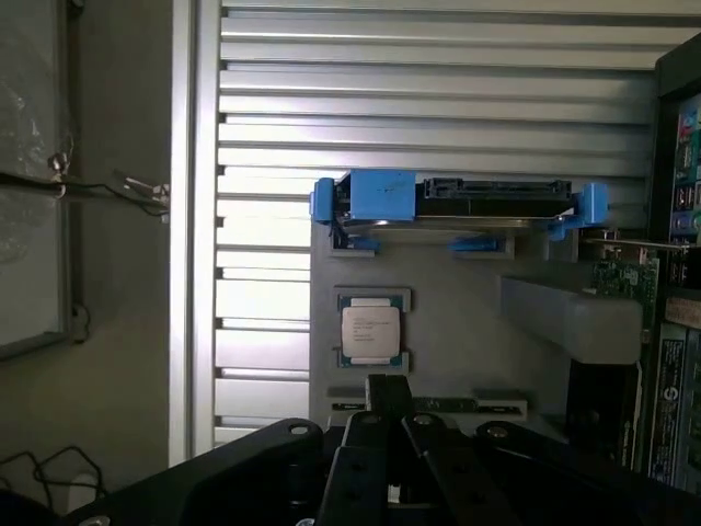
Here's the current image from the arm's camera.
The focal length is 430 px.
Q1. Give the depth of the spot at pixel (190,116) relative to the camera. Answer in millimeters.
A1. 334 mm.

Q2. Tell me the distance from the camera to the cpu near (370,332). Answer in millimeters.
A2. 316 mm.

Q3. So how far away from us is the hard drive near (455,202) in this picture (millimeters)?
A3. 177 mm.

Q4. How far would I have to move to get from the cpu near (370,332) to the hard drive near (455,202) in a straight line (millimeters)?
A4. 160 mm.

Q5. Note to self: check how much farther the spot at pixel (90,320) is from the camera than the spot at pixel (627,279). Answer in millimeters.
A5. 920 mm.

Q6. If I'm looking through this camera, how far away is the spot at pixel (597,123) (millimeters)?
A6. 325 mm.

